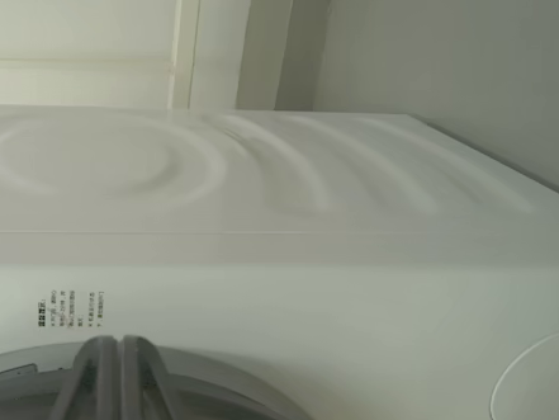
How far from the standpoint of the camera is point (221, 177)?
617 millimetres

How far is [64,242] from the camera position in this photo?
429 mm

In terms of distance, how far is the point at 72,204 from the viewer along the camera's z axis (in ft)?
1.62

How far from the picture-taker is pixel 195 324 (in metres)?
0.45

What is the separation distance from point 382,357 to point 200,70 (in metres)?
1.05

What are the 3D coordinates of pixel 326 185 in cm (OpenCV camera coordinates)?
(4.0, -2.1, 63.4)

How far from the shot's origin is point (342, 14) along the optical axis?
3.870 ft

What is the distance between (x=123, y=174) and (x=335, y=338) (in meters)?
0.25

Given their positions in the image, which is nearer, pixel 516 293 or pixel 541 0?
pixel 516 293

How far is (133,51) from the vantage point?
4.480 ft

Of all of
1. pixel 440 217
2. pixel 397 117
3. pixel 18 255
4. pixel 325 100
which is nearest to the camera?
pixel 18 255

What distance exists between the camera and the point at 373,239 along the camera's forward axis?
0.52 metres

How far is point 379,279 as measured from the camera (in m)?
0.48

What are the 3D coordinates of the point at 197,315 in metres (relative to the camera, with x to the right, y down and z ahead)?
(-0.057, 0.074, 0.444)

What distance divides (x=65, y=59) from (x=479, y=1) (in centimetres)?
82.6

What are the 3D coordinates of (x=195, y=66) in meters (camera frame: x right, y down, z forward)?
(-0.189, -0.315, 1.436)

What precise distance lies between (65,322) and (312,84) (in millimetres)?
923

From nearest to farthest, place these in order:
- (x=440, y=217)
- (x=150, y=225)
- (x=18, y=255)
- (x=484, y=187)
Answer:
(x=18, y=255) < (x=150, y=225) < (x=440, y=217) < (x=484, y=187)

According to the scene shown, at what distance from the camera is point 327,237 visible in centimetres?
50.9

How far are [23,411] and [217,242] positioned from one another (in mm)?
187

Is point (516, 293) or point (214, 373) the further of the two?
point (516, 293)

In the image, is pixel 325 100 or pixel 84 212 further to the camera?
pixel 325 100

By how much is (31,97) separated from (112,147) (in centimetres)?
73.6
